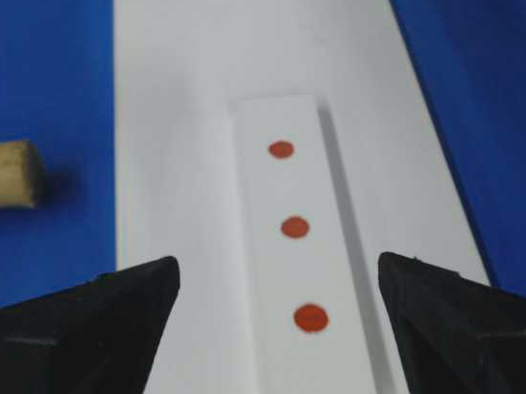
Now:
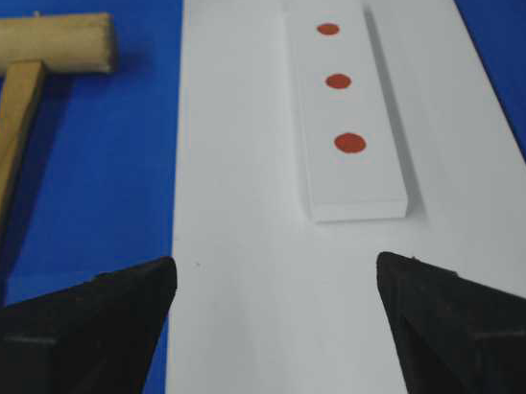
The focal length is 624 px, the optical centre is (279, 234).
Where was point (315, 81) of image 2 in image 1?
[269, 226]
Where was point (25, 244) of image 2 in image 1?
out of view
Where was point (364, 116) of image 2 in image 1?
[325, 275]
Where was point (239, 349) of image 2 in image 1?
out of view
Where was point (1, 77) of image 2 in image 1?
out of view
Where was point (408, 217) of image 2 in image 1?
out of view
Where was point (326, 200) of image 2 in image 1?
out of view
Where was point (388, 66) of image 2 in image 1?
[349, 187]
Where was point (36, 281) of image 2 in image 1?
out of view
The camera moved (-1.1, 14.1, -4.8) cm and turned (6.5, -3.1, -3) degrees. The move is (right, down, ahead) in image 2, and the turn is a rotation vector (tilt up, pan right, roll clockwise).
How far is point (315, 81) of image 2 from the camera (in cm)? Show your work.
Same point in image 1: (269, 226)
Lens distortion: small
Corrected for the turn = (269, 226) rotated by (-6.5, 3.1, 3) degrees = (301, 297)
Shift in y = 297 - 81 = 216 px
Pixels from centre = 297 - 234 = 63 px
Depth = (focal length * move down - pixels from centre * move ahead) / shift = (624 * 14.1 - 63 * (-4.8)) / 216 = (8798.4 - (-302.4)) / 216 = 9100.8 / 216 = 42.1 cm
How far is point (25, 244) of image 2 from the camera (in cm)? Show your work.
Same point in image 1: out of view, so can't triangulate
Depth by eye ~ 36.2 cm
